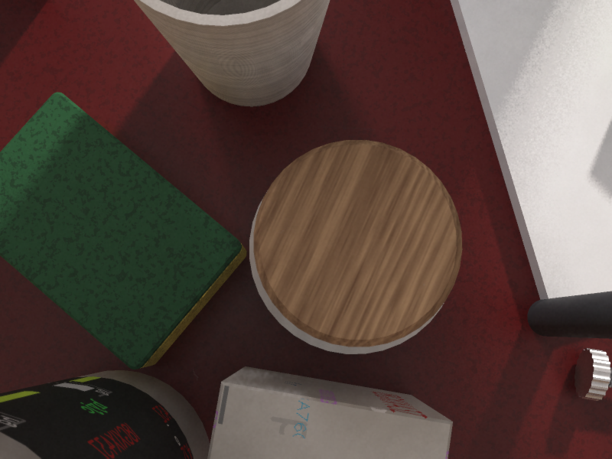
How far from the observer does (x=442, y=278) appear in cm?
20.2

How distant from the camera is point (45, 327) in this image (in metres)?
0.29

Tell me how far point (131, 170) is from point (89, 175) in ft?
0.05

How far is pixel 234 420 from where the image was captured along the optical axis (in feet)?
0.68

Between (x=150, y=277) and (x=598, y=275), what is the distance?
0.564ft

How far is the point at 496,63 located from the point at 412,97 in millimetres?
36

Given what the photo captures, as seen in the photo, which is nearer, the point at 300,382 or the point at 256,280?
the point at 256,280

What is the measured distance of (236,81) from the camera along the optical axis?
0.856ft

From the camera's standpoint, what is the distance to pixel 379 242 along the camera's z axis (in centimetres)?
20.3

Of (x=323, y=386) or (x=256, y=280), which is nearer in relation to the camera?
(x=256, y=280)

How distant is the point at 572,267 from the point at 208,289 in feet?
0.46

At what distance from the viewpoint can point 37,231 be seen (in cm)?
26.7

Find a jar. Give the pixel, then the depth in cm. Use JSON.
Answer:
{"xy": [355, 246], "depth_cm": 20.3}

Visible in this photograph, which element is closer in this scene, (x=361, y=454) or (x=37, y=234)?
(x=361, y=454)

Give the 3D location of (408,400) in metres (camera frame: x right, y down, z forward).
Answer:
(0.036, 0.060, 0.257)

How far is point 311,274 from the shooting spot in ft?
0.66

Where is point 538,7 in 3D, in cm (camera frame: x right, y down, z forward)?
(9.5, -9.1, 30.0)

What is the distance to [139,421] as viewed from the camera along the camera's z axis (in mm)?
213
